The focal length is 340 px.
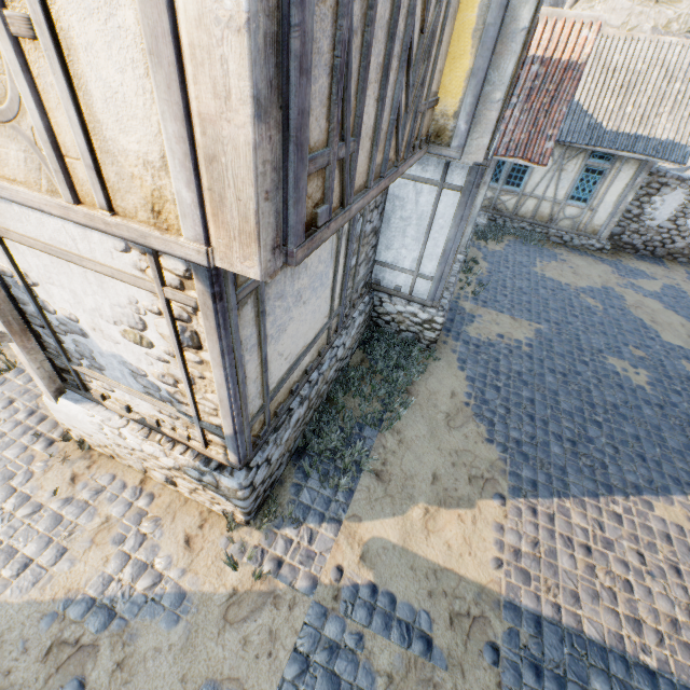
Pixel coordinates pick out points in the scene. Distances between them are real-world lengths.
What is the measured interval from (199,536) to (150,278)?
11.8 feet

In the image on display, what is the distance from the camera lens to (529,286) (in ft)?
36.1

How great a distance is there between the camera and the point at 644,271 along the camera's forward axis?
13.0 m

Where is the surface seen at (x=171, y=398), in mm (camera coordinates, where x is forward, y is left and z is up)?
(3949, 1981, -611)

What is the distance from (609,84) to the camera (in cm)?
1185

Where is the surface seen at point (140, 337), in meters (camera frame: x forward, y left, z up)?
(3.43, 2.03, 0.07)

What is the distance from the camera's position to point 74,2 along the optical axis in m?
1.56

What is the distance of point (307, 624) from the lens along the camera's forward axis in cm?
405

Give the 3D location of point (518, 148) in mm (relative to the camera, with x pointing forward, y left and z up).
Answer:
(9117, -4573, 5200)

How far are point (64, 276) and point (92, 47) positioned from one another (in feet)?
7.68

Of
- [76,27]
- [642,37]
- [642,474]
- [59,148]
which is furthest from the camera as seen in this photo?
[642,37]

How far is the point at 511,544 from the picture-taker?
4996mm

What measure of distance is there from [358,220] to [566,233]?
12.5 meters

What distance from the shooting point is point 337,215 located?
2.70 metres

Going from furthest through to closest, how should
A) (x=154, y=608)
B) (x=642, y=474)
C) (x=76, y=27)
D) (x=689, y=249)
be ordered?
(x=689, y=249), (x=642, y=474), (x=154, y=608), (x=76, y=27)

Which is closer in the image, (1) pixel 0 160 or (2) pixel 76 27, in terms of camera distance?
(2) pixel 76 27

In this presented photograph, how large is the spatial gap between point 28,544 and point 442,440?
607 centimetres

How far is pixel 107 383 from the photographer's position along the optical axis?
4305mm

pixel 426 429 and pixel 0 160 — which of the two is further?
pixel 426 429

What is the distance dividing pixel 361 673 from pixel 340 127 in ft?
17.3

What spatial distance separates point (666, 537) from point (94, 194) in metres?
8.29

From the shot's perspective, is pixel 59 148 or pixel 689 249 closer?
pixel 59 148

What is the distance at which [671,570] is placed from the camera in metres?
4.98
